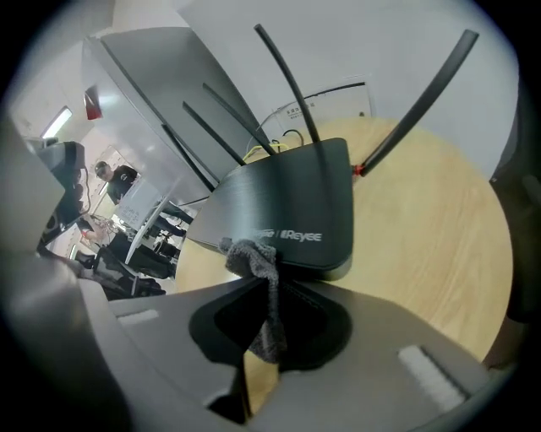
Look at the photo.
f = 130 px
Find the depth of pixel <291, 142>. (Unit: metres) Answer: 0.328 metres
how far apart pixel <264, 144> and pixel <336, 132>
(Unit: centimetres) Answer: 17.4 centimetres
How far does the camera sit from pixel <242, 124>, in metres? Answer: 0.192 metres
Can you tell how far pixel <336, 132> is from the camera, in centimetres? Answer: 24.4 centimetres
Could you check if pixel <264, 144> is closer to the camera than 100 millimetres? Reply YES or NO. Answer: NO
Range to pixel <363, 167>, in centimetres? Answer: 11.8 centimetres
